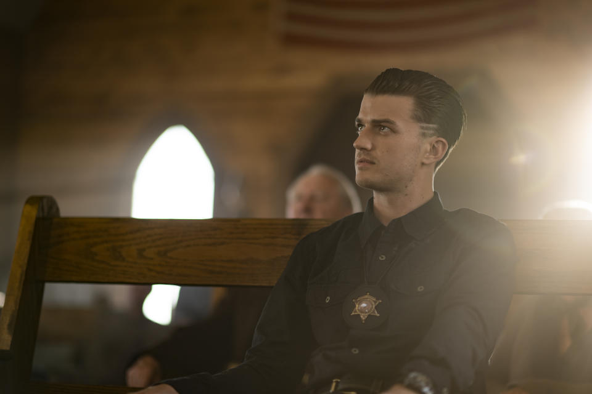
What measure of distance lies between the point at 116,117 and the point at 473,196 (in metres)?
3.66

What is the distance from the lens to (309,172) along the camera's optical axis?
322cm

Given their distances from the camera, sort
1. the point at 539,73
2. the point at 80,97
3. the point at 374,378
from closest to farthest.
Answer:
the point at 374,378, the point at 539,73, the point at 80,97

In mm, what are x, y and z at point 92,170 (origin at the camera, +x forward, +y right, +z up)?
(6680, -2106, 271)

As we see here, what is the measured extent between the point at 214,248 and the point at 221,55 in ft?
17.3

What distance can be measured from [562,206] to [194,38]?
16.9 feet

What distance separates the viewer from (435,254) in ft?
4.10

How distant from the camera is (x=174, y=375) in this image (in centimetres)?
245

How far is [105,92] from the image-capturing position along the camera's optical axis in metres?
6.77

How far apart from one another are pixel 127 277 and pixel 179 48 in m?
5.43

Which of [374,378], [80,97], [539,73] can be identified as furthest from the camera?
[80,97]

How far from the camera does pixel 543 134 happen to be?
5.66 m

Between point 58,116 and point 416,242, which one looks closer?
point 416,242

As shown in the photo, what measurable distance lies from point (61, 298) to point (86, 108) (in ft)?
6.53

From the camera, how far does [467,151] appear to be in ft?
19.1

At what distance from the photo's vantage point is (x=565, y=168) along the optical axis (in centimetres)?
552

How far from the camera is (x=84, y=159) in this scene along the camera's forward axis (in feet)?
22.0

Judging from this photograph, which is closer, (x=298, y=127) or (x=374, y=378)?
(x=374, y=378)

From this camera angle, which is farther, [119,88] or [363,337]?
[119,88]

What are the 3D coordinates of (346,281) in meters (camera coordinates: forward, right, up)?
(1.29, 0.10, -0.17)

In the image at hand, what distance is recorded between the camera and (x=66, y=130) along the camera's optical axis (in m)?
6.84

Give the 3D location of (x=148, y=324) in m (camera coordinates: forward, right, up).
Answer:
(5.26, -1.20, -1.04)

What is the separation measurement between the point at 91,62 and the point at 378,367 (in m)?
6.38
